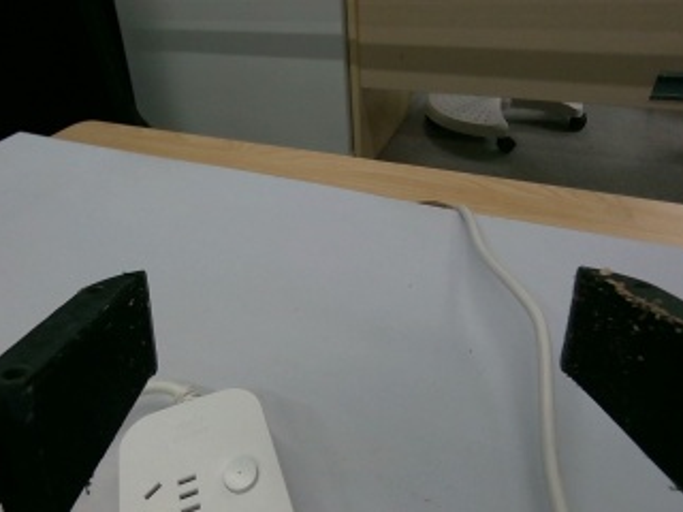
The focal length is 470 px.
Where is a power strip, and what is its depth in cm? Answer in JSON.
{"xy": [199, 464], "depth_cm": 20.0}
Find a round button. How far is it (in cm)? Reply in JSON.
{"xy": [240, 474], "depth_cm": 19.3}
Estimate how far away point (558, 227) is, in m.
0.40
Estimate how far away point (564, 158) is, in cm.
144.8
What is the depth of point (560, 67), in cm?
108.3
